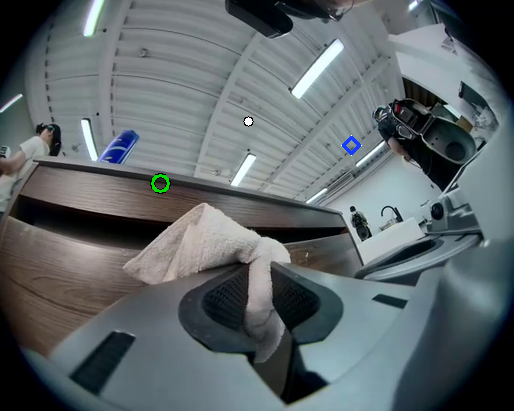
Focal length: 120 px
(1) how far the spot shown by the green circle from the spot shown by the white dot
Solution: About 2.42 m.
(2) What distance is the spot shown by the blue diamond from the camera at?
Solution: About 2.94 m.
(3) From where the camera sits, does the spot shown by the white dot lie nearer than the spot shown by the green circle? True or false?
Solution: False.
